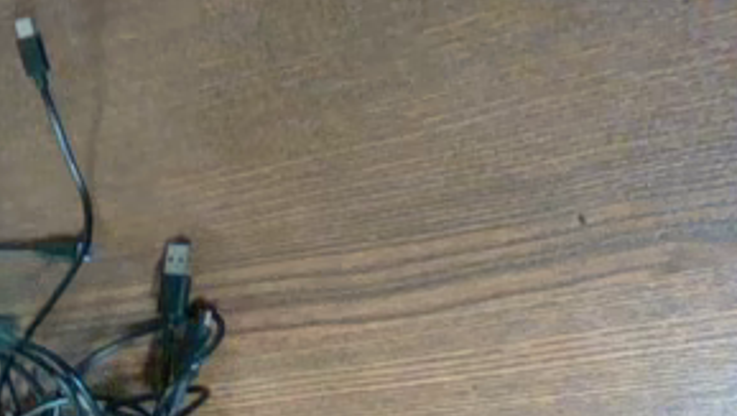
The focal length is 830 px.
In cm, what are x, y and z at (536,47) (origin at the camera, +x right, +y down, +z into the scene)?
(5.8, -5.7, 32.6)

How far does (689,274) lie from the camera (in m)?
0.318

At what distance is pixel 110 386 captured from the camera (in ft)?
1.166

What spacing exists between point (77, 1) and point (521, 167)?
0.199 m

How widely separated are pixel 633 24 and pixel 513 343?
120mm

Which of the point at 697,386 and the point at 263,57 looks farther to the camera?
the point at 263,57

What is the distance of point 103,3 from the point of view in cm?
35.3

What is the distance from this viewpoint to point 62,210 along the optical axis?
0.358 meters

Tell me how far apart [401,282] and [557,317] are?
58 mm

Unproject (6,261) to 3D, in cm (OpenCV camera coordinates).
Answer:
(-16.8, 2.4, 36.3)

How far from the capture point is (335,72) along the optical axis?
33.7 cm

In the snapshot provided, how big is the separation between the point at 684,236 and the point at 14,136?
0.276 meters

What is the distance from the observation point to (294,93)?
340 millimetres

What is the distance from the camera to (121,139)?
35.2 cm

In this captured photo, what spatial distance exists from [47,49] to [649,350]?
0.898 ft

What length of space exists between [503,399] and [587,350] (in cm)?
3.5

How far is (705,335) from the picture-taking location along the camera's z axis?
0.318m

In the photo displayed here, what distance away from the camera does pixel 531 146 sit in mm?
326

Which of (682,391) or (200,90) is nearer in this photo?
(682,391)

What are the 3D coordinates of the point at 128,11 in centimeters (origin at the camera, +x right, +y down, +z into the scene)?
(-10.3, -8.5, 35.1)

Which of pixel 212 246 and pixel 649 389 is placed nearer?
pixel 649 389
